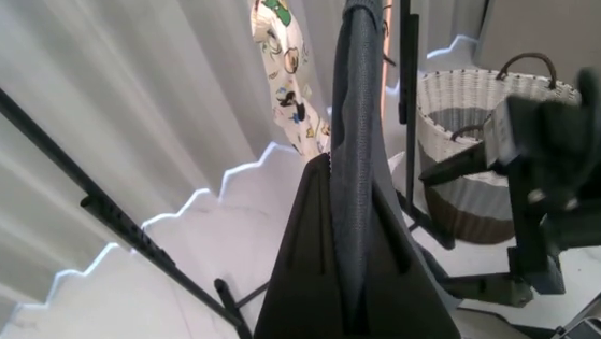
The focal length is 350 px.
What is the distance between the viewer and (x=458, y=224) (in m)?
1.101

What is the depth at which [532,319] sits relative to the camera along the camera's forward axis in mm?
964

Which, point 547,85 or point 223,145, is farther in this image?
point 223,145

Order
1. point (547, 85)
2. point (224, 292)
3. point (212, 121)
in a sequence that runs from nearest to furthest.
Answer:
point (547, 85), point (224, 292), point (212, 121)

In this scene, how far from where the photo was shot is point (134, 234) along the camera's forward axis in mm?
688

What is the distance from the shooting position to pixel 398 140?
1532 mm

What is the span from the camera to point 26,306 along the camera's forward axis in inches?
53.25

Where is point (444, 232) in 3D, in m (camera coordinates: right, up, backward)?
(0.493, -0.218, -1.178)

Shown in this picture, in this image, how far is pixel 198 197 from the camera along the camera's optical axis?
61.14 inches

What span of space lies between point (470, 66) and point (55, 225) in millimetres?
1996

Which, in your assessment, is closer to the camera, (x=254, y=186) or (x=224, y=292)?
(x=224, y=292)

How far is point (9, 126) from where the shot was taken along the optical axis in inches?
40.06

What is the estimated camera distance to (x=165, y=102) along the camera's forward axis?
1.229 meters

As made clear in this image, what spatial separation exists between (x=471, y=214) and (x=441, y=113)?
0.354 m

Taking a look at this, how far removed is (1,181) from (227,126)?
2.477ft

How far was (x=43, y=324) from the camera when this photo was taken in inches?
50.97

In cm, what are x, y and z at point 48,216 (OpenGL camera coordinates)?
(-90.1, -17.0, -124.5)

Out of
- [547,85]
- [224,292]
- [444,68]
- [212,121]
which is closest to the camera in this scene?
[547,85]

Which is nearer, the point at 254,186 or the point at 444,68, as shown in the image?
the point at 254,186

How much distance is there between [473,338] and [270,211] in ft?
2.829

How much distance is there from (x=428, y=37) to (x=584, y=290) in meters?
1.301

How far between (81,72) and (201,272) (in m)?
0.784

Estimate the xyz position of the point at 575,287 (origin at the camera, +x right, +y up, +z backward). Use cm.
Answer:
(80.5, -34.6, -99.3)
